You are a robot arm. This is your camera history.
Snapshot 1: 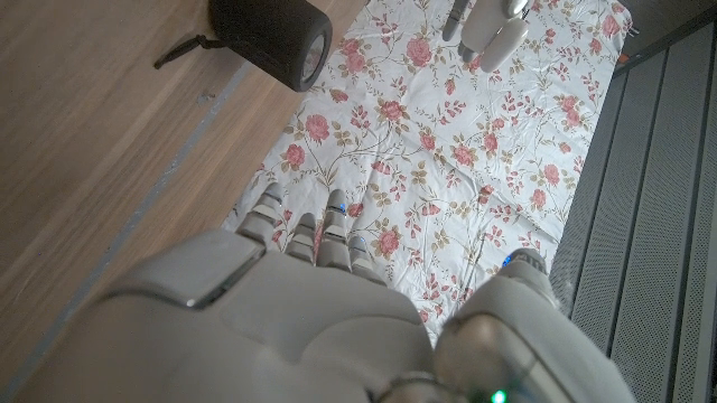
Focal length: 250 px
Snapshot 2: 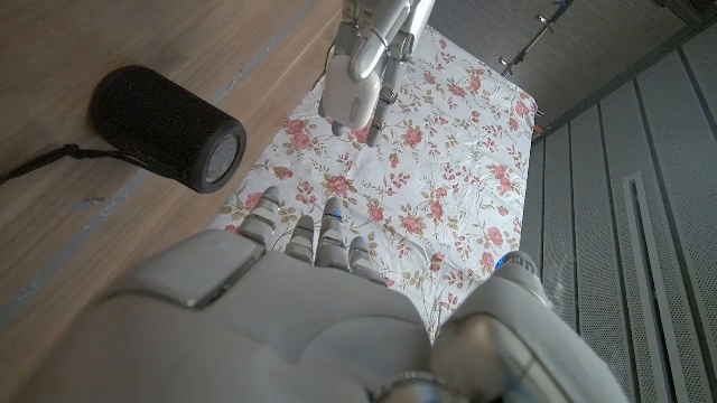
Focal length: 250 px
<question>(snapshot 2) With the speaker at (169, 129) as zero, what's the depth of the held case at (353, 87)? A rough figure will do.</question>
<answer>Depth difference is -3 centimetres.</answer>
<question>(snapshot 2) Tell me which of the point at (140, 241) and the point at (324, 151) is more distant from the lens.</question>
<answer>It would be the point at (324, 151).</answer>
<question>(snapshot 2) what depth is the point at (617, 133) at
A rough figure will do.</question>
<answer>About 150 centimetres from the camera.</answer>
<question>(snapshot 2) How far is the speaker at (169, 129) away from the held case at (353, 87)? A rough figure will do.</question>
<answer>approx 17 centimetres</answer>
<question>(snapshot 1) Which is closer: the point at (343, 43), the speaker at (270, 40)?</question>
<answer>Closer: the speaker at (270, 40)</answer>
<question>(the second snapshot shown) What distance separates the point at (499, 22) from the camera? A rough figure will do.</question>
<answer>It's roughly 158 centimetres from the lens.</answer>
